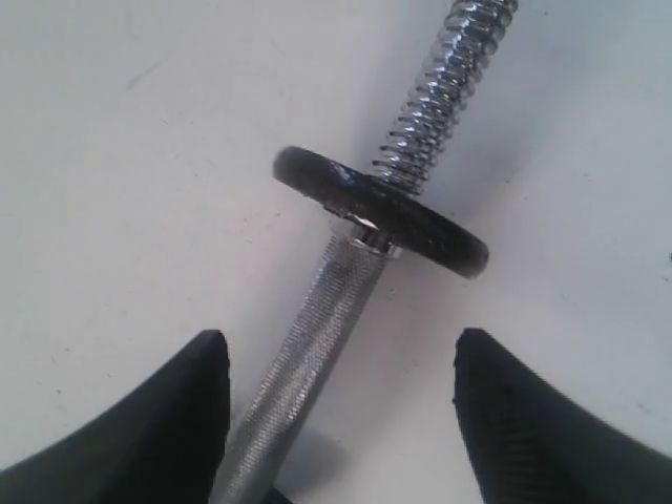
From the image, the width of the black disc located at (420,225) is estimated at 1.4 centimeters.
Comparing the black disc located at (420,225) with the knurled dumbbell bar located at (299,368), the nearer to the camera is the black disc.
